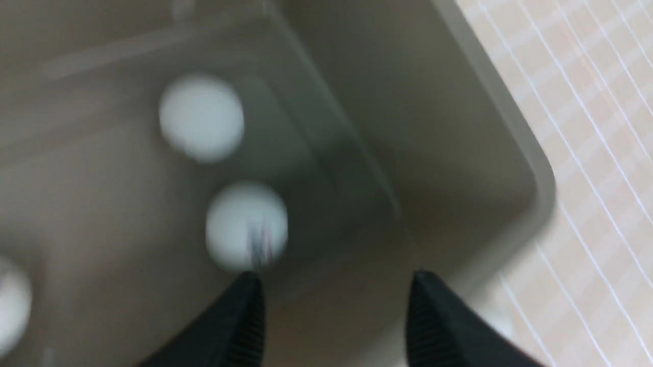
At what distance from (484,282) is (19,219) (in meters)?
0.204

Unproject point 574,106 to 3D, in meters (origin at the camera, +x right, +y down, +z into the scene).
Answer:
(0.216, -0.073, 0.406)

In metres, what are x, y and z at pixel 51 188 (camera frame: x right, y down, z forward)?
(-0.126, 0.000, 0.210)

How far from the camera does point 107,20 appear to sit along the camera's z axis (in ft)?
0.770

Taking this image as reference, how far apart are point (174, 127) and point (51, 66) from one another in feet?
0.204

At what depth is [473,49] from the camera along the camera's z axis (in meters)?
0.233

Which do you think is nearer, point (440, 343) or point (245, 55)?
point (440, 343)

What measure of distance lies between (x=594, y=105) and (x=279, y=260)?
33.6cm

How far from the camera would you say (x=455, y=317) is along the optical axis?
9.0cm

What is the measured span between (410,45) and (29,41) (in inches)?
7.44

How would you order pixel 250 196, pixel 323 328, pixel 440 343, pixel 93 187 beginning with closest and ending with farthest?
pixel 440 343, pixel 323 328, pixel 93 187, pixel 250 196

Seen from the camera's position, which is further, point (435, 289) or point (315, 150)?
point (315, 150)

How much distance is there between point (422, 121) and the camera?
272mm

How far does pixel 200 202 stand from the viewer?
24.0cm

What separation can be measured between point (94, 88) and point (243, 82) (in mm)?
77

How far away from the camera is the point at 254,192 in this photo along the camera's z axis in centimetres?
25.4

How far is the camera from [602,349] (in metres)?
0.373

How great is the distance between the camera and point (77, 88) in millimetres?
224

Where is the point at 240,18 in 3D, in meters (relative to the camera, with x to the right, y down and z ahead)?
(-0.052, -0.101, 0.272)

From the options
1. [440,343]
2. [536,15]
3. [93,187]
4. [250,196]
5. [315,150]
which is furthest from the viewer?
[536,15]

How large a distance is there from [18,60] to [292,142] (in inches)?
5.48

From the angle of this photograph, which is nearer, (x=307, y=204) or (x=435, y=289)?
(x=435, y=289)

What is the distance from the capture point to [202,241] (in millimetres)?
237
